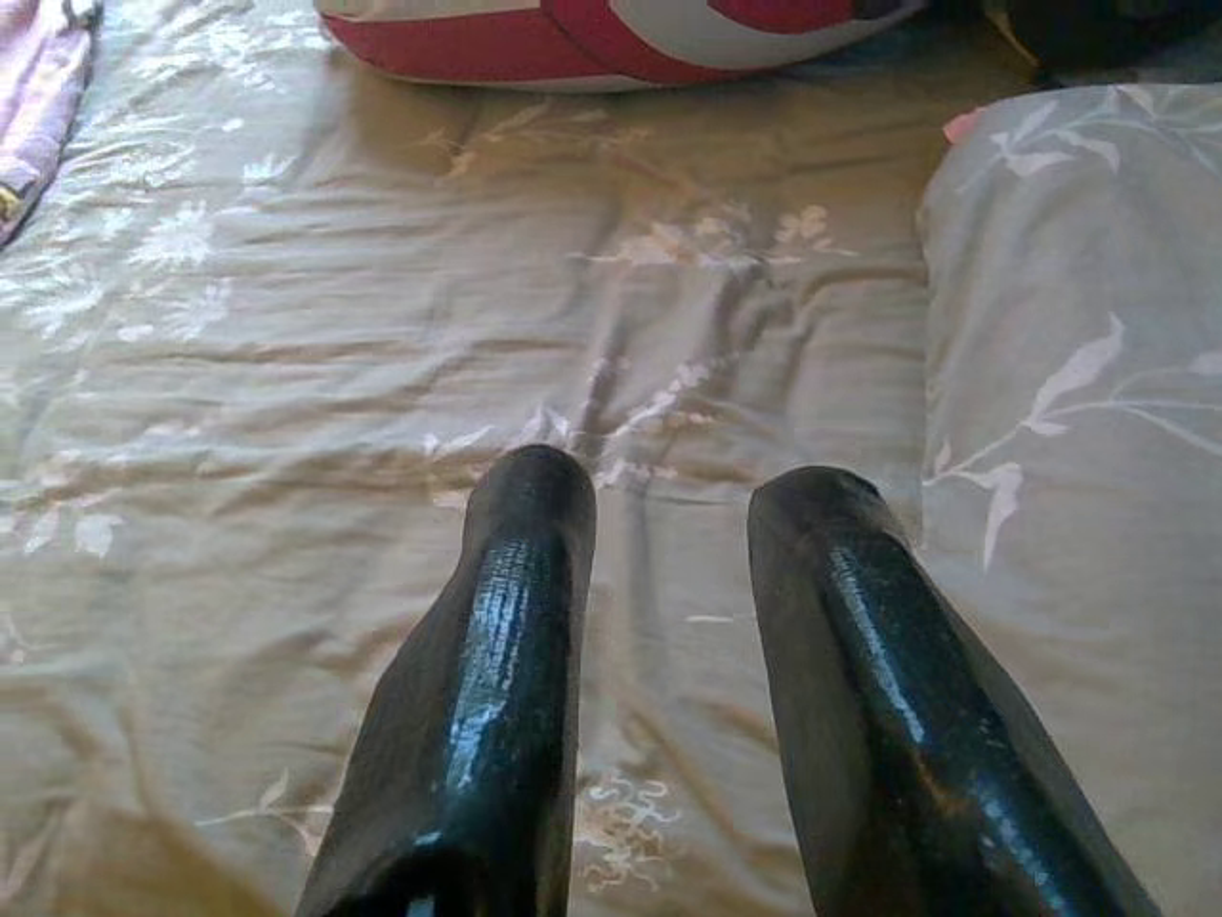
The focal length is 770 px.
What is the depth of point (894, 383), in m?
0.523
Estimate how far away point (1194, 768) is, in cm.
28.1
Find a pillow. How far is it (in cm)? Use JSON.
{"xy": [493, 42], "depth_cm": 66.6}
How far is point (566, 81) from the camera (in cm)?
69.5
